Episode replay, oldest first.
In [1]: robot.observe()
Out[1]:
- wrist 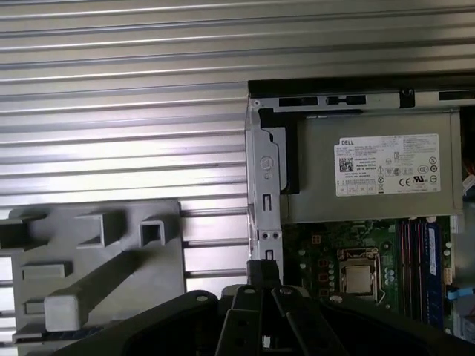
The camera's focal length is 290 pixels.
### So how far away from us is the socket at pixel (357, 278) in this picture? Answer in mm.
around 355 millimeters

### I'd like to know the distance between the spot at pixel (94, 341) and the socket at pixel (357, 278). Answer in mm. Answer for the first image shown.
around 338 millimeters

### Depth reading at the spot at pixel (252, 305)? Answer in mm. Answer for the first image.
around 107 millimeters

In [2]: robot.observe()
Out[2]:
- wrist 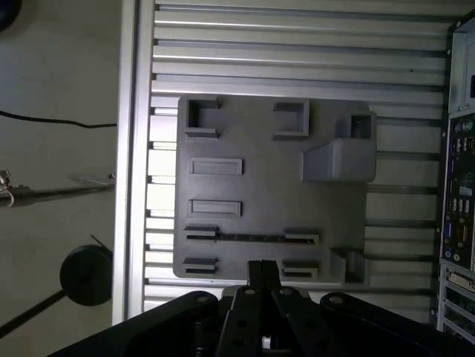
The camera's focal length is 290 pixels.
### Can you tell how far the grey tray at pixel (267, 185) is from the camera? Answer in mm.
around 331 millimeters

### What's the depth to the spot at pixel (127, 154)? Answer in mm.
around 339 millimeters

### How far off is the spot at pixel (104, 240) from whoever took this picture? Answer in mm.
around 1175 millimeters

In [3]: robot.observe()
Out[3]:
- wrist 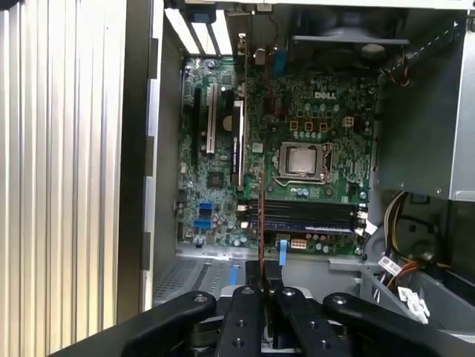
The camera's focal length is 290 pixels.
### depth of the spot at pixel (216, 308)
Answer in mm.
around 108 millimeters

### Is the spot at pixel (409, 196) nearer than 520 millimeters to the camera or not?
yes

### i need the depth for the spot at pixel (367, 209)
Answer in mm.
around 356 millimeters

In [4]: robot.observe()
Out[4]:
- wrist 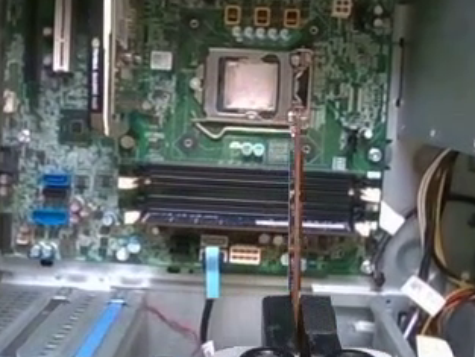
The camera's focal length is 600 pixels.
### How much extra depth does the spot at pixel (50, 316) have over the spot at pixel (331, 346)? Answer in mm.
around 213 millimeters

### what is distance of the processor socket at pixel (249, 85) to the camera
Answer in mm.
around 370 millimeters

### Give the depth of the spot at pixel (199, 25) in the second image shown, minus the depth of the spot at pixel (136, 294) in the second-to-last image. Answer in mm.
102 millimeters

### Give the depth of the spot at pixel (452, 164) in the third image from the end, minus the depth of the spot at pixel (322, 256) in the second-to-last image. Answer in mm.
-76 millimeters

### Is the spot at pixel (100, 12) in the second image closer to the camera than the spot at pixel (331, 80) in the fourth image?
no

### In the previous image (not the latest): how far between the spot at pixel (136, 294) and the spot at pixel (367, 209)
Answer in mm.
around 274 millimeters

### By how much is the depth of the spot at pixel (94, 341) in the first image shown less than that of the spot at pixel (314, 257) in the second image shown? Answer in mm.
249 millimeters

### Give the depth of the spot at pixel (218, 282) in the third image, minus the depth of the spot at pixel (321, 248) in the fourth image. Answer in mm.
-69 millimeters

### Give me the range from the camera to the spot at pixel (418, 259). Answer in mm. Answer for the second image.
around 339 millimeters

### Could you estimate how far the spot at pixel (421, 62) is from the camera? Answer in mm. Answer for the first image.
around 361 millimeters

